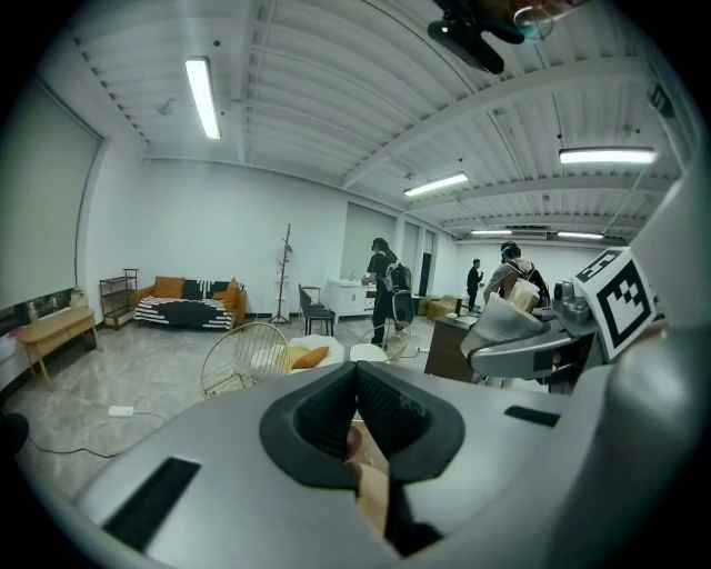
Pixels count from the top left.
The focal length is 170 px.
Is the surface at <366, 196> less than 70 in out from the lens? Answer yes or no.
No

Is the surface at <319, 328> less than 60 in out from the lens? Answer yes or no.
No

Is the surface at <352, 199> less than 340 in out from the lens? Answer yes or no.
Yes

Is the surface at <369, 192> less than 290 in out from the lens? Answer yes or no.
Yes

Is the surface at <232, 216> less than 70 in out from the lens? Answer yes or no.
No

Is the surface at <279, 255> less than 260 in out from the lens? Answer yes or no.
Yes

